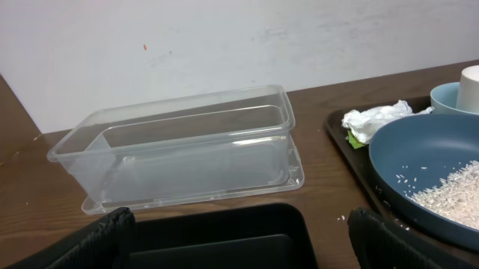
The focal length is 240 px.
Input: If the gripper's fingertips can go 30 in, is the light blue bowl at (444, 92) too far away to reach in a straight line? (yes/no)
Output: no
Input: Should the white cup at (468, 93) go left or right, in this view, to end up in line with the gripper?
Output: left
